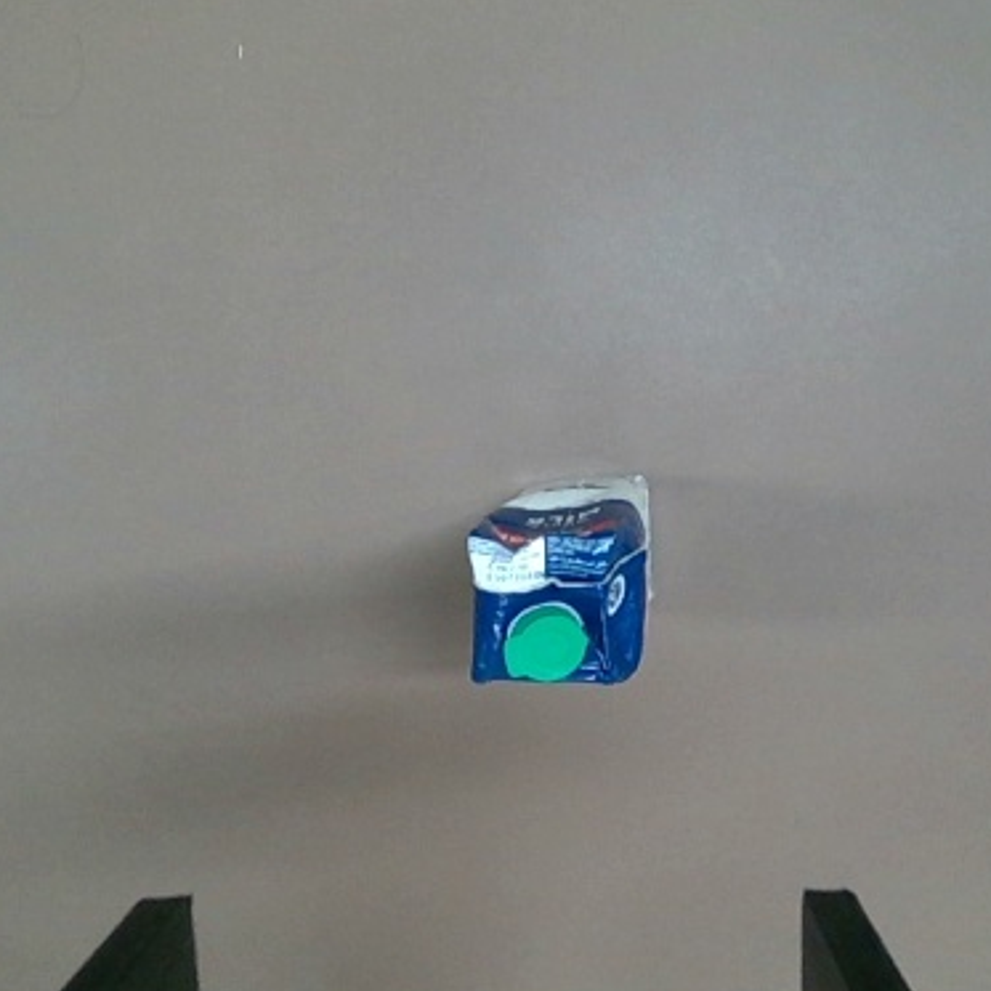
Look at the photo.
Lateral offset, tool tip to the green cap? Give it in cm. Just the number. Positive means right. 0.5
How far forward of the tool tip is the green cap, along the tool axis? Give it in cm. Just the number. 26.0
